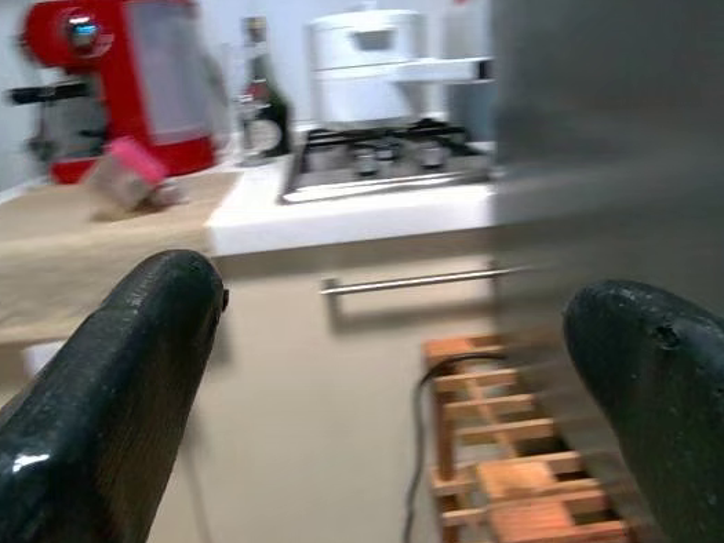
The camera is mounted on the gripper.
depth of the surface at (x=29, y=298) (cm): 56
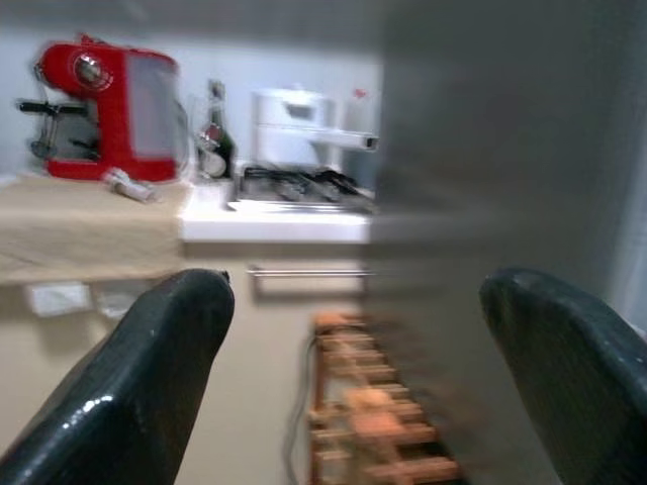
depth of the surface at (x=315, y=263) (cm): 68
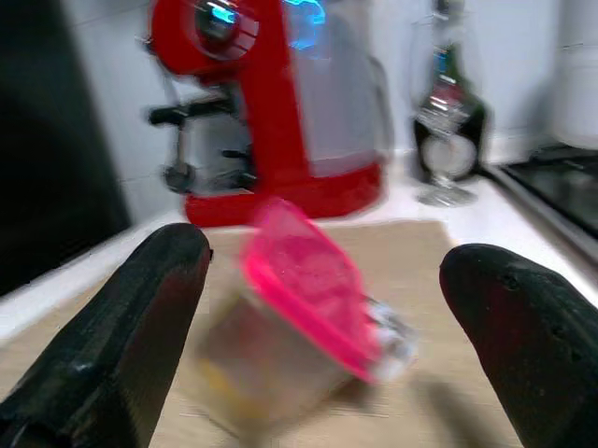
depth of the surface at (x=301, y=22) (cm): 38
